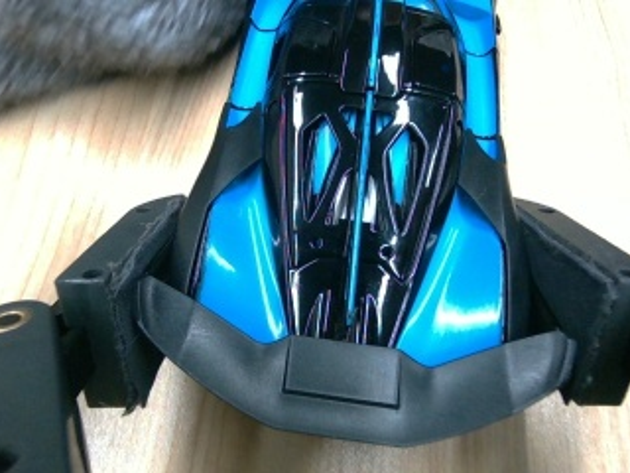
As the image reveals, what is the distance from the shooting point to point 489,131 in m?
0.086

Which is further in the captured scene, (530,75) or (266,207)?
(530,75)

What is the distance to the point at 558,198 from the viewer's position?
11.6 centimetres

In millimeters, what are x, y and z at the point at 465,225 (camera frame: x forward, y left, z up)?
(77, -27, 2)

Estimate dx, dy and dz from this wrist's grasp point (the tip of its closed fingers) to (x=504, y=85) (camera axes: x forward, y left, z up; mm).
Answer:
(20, -50, 49)

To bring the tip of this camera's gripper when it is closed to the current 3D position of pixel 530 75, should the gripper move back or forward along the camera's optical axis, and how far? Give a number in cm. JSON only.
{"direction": "forward", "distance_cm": 2.3}

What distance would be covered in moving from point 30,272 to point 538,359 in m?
0.111

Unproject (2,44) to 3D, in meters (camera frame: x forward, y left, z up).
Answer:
(0.117, 0.087, 0.053)

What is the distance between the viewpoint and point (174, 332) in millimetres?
65

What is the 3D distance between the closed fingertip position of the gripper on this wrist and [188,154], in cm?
5.2

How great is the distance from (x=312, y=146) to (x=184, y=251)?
30 mm

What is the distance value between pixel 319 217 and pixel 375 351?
0.025 metres

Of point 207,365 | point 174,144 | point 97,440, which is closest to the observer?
point 207,365

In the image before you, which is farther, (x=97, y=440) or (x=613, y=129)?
(x=613, y=129)

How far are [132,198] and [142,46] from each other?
0.143 feet

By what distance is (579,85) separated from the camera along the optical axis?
0.436 feet

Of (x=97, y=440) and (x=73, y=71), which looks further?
(x=73, y=71)

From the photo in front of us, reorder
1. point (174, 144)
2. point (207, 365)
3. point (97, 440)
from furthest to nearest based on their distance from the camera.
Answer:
point (174, 144) > point (97, 440) > point (207, 365)

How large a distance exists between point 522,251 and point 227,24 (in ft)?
0.336

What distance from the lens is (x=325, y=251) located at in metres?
0.072

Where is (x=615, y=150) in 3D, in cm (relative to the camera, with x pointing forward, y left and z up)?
(12.3, -8.6, 2.5)

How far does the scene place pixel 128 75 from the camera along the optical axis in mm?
131

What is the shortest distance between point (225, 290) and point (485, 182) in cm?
5.2

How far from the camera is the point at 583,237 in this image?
0.076 m

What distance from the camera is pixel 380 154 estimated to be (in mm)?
76

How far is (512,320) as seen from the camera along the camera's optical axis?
73 mm

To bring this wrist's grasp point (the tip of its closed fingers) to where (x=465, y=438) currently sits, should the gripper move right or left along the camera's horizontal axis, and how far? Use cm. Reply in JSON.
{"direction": "right", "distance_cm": 2.3}
